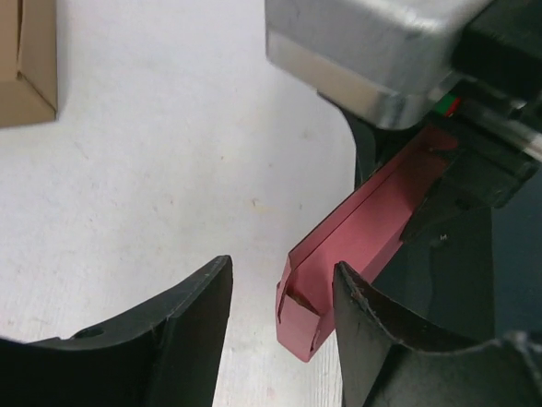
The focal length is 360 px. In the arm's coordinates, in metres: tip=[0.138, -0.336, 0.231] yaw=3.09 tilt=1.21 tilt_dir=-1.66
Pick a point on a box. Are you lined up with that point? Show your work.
Box: pixel (28, 20)
Spot straight below the gripper: (279, 275)
Error right in the image ≈ -0.261 m
Error up in the image ≈ 0.284 m
Image right, in the arm's axes = (cos(yaw), sin(yaw)) = (cos(3.09), sin(3.09)) = (-0.999, 0.052)
Image up, in the arm's axes = (-sin(yaw), cos(yaw)) = (-0.052, -0.999)
Move = error right · image right + error up · image up = -0.261 · (-0.999, 0.052) + 0.284 · (-0.052, -0.999) = (0.246, -0.297) m
New position = tip + move = (0.138, -0.336) + (0.246, -0.297) = (0.384, -0.633) m
Length of the move = √(0.246² + (-0.297)²) = 0.386 m
Lined up (within 0.02 m)? 0.386 ≥ 0.02, so no
